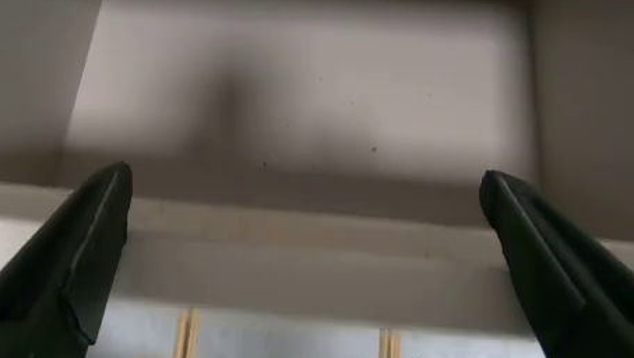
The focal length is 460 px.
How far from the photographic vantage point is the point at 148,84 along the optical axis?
32.9cm

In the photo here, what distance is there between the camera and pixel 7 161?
247 mm

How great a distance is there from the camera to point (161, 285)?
5.38 inches

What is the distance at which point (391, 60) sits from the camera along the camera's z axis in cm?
35.0

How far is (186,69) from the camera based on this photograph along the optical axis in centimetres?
33.5

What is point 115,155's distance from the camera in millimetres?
307

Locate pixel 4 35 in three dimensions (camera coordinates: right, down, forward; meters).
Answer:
(-0.172, -0.079, 0.239)

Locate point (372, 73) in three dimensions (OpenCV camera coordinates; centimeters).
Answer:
(3.9, -7.7, 34.5)

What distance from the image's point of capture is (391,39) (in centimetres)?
35.6

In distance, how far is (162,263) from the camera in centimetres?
13.8

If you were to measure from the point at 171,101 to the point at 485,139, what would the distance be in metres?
0.226

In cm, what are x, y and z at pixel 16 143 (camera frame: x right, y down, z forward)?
(-17.7, -2.1, 25.4)

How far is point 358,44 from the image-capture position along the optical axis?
0.353 m
